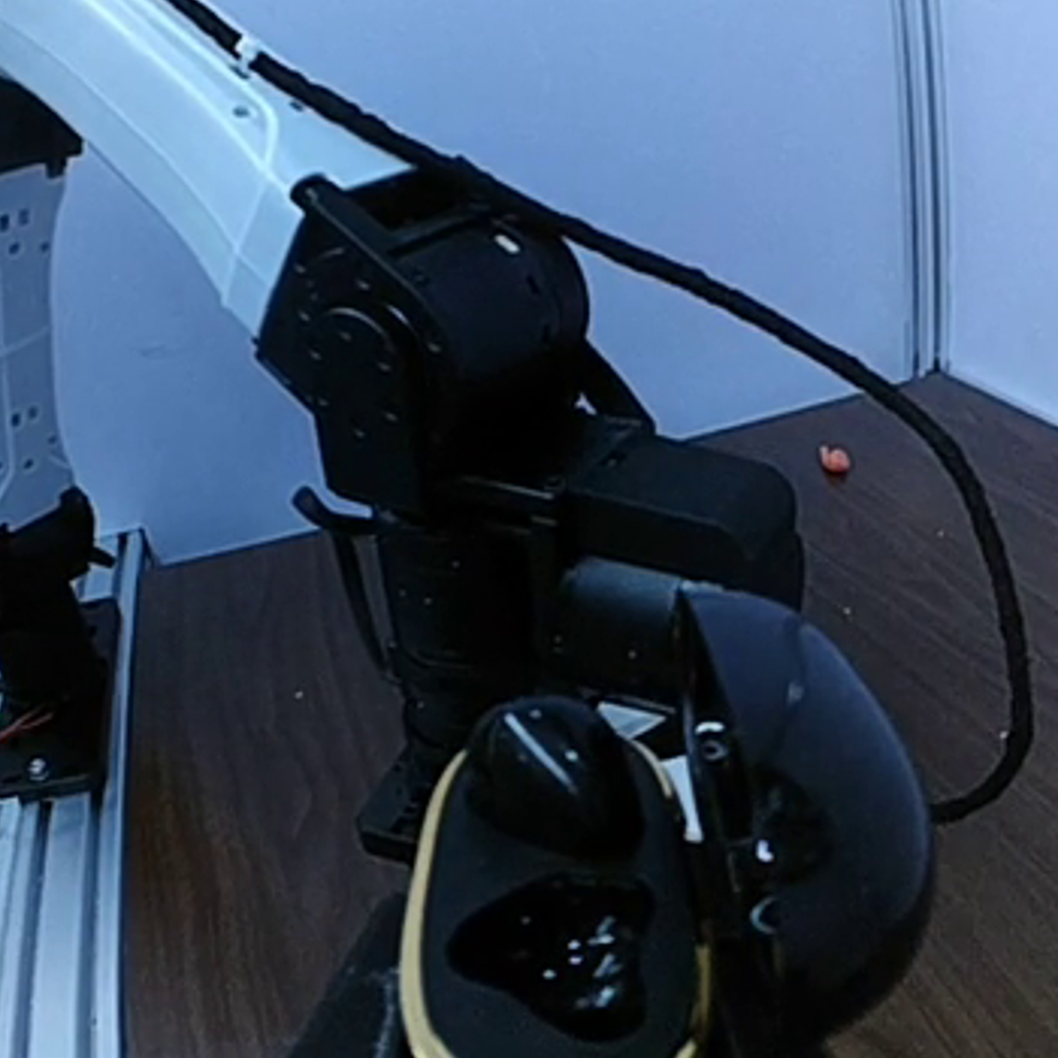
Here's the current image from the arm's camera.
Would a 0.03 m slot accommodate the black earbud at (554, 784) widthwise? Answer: Yes.
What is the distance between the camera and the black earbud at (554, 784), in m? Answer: Around 0.08 m.
